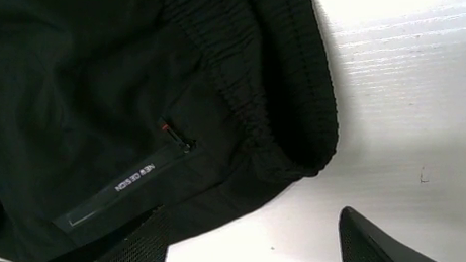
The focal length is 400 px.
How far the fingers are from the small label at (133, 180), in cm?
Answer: 13.1 cm
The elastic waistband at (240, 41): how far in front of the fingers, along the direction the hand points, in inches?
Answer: 3.1 in
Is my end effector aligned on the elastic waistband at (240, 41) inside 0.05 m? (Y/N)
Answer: Y
